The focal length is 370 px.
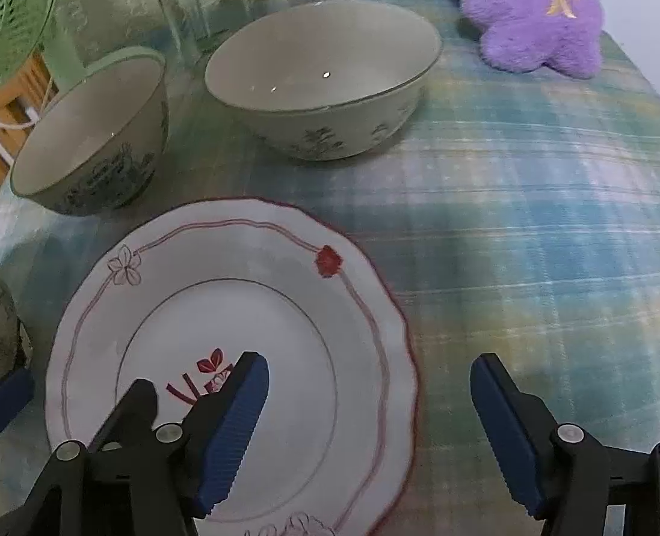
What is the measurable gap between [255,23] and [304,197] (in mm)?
120

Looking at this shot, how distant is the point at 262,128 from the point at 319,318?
0.293ft

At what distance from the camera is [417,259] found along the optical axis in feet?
0.592

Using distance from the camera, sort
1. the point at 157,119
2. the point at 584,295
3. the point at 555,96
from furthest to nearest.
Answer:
the point at 555,96
the point at 157,119
the point at 584,295

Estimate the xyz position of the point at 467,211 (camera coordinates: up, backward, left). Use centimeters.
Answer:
(3.1, -19.0, -7.4)

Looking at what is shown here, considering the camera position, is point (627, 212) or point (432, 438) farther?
point (627, 212)

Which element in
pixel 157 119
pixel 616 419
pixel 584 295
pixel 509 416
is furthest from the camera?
pixel 157 119

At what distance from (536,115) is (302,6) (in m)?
0.180

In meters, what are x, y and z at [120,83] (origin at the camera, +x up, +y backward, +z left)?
(0.131, -0.213, 0.156)

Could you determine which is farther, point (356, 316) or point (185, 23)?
point (185, 23)

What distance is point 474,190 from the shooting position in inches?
7.70

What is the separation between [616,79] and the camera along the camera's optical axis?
23.8cm

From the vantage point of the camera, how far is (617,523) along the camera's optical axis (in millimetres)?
100

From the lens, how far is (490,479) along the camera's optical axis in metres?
0.126

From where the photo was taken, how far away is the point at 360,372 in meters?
0.136

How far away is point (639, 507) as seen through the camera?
1.87 inches

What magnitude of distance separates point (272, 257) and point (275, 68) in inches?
4.91

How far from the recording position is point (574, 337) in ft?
0.486

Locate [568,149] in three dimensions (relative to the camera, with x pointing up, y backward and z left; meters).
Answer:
(0.081, -0.202, -0.158)

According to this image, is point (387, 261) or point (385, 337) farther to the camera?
point (387, 261)

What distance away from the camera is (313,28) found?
20.2cm

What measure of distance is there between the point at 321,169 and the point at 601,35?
38.7 centimetres

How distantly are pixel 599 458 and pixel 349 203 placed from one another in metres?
0.172
